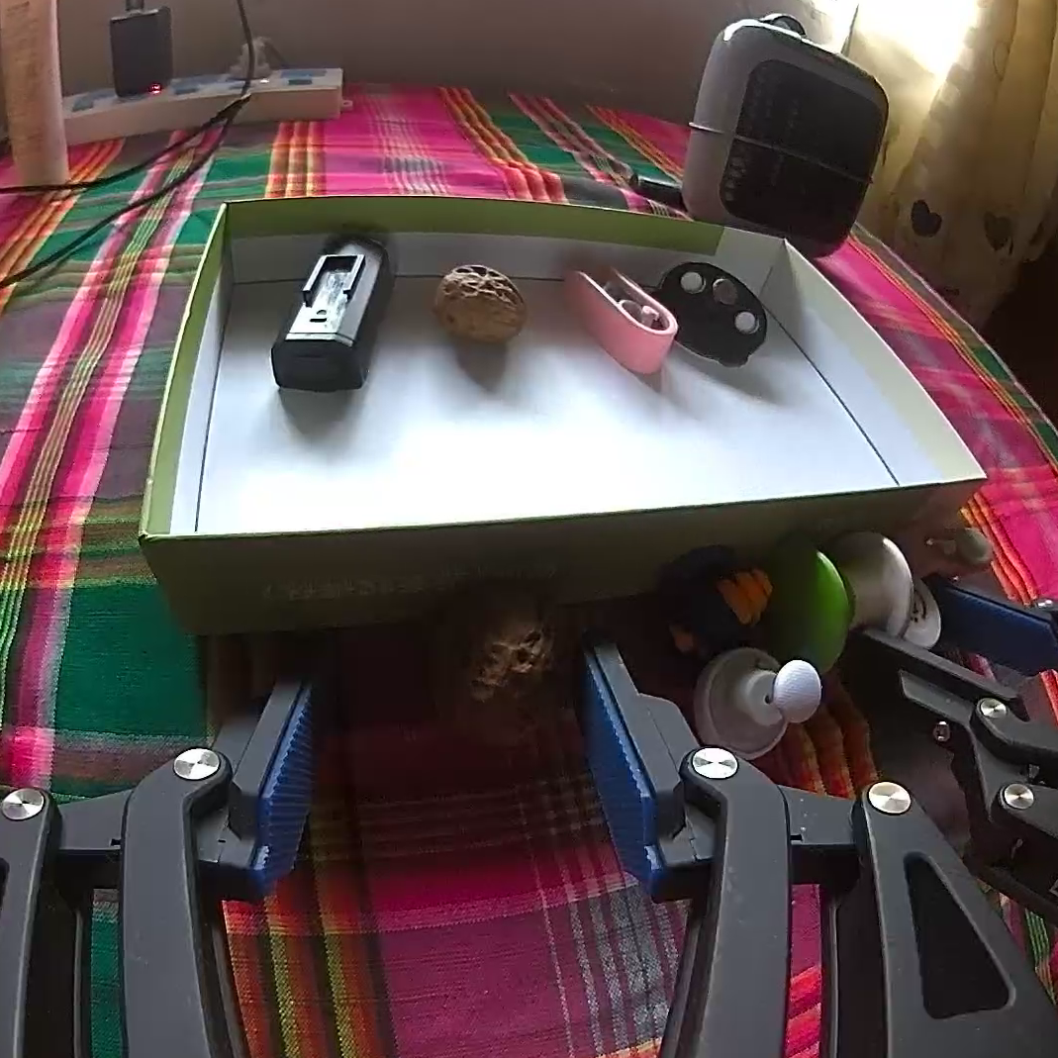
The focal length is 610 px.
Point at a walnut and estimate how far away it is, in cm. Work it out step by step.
Pixel: (478, 302)
Endpoints: (437, 290), (525, 319)
Size in pixels = √((525 - 437)² + (319 - 290)²) = 93 px
True size ≈ 2.9 cm
Depth = focal length · true size / size in pixels = 610 · 2.9 / 93 = 19.0 cm
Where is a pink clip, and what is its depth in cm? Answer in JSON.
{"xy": [631, 325], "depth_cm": 19.4}
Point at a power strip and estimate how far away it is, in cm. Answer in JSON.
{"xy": [296, 92], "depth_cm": 34.3}
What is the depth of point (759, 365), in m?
0.221
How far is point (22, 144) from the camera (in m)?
0.244
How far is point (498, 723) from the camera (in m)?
0.109
